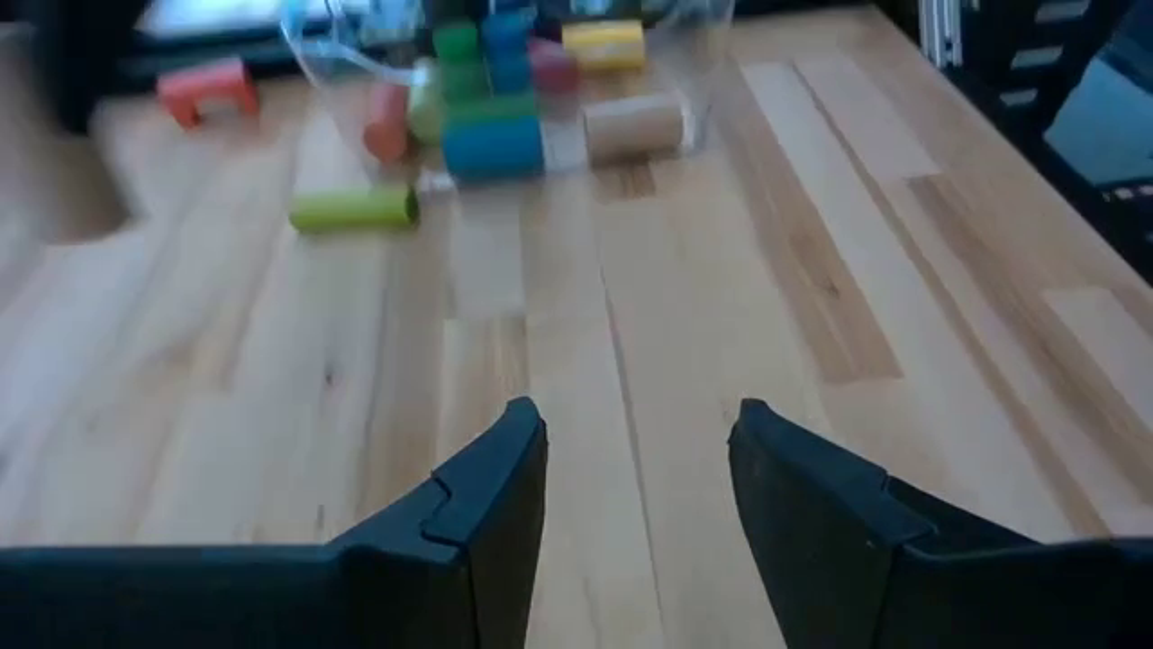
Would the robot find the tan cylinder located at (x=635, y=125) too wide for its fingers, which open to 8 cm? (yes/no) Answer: No.
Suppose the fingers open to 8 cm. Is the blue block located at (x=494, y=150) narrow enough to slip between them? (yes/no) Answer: Yes.
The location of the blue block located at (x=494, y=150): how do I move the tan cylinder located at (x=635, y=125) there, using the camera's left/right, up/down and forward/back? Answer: Left by 9.0 cm, down by 1.8 cm, back by 0.6 cm.
